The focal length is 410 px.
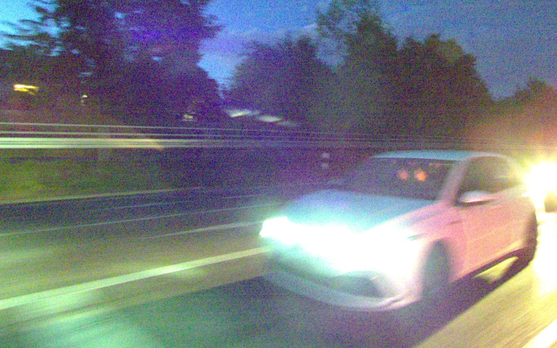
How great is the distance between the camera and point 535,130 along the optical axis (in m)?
47.8

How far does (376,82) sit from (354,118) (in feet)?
11.0

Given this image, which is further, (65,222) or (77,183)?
(77,183)

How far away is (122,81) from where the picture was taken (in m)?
17.7

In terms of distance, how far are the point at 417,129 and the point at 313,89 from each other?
11206mm

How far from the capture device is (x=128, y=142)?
14023 mm

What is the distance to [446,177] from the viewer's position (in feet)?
14.9

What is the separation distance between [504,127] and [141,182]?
41674mm

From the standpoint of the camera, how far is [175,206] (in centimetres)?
1015

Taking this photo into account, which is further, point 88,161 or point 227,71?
point 227,71

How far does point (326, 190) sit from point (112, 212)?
20.3ft

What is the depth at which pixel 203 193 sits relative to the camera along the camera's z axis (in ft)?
41.8

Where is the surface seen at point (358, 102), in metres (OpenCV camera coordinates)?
(5.59, -4.83, 28.07)

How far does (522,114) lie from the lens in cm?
4654

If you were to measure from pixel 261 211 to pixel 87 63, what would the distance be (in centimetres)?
3061

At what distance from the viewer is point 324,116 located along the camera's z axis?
25.7 m

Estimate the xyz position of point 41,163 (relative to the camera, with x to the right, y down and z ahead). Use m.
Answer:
(-7.33, -0.32, 12.57)

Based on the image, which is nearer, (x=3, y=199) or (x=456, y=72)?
(x=3, y=199)

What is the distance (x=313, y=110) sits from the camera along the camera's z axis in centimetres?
2459

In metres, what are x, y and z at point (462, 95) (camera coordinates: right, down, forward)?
(14.99, -6.20, 32.92)

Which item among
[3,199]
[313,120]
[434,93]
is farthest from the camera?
[434,93]

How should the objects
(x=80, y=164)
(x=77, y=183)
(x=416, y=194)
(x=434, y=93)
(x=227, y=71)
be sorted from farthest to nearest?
1. (x=227, y=71)
2. (x=434, y=93)
3. (x=80, y=164)
4. (x=77, y=183)
5. (x=416, y=194)

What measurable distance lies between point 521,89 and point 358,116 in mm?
34029
